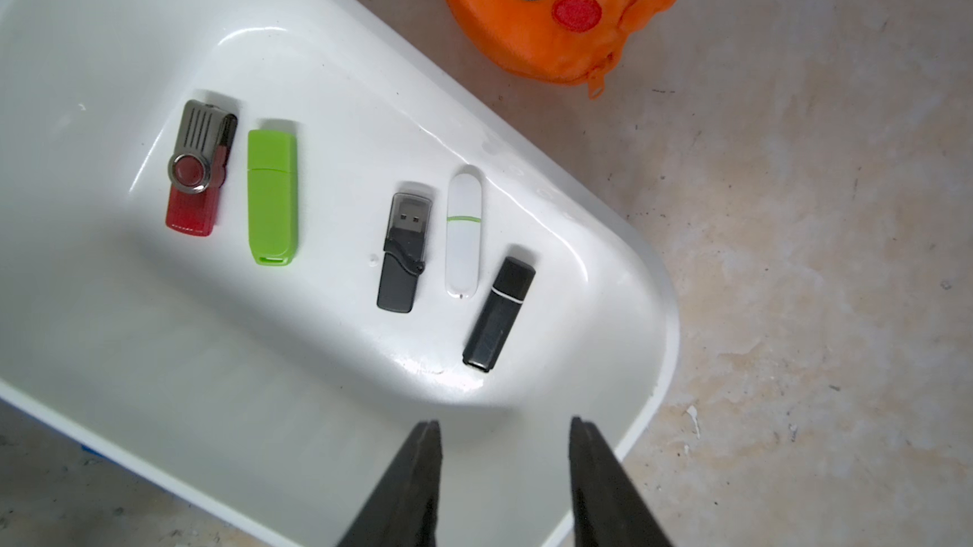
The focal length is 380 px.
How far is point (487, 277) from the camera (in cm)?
19.8
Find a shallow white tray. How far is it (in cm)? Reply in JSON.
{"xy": [115, 308], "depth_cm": 16.4}
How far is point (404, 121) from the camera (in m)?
0.184
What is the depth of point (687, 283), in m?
0.212
